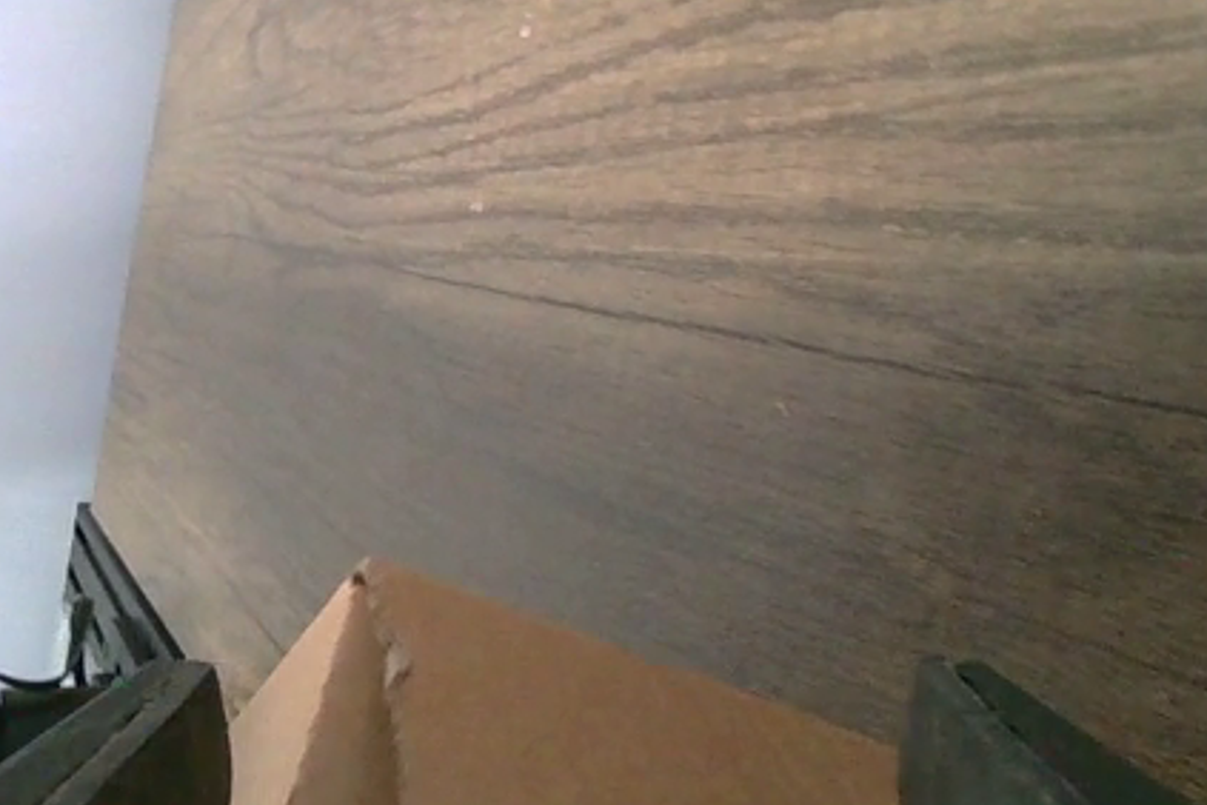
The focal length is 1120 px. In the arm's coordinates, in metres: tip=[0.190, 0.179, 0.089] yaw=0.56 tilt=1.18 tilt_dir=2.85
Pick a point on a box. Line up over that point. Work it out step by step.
Box: pixel (612, 766)
Where the gripper would land: (1113, 720)
Error right in the picture ≈ -0.009 m
Error up in the picture ≈ -0.004 m
Picture right, in the arm's axes = (cos(yaw), sin(yaw)) = (cos(0.56), sin(0.56)) = (0.847, 0.531)
Picture up, in the arm's axes = (-sin(yaw), cos(yaw)) = (-0.531, 0.847)
Move = error right × picture right + error up × picture up = -0.009 × (0.847, 0.531) + (-0.004) × (-0.531, 0.847) = (-0.005, -0.008) m
Goal = tip + move = (0.190, 0.179) + (-0.005, -0.008) = (0.185, 0.171) m
Length of the move = √((-0.005)² + (-0.008)²) = 0.009 m
Already lined up (within 0.02 m)? 0.009 < 0.02, so yes
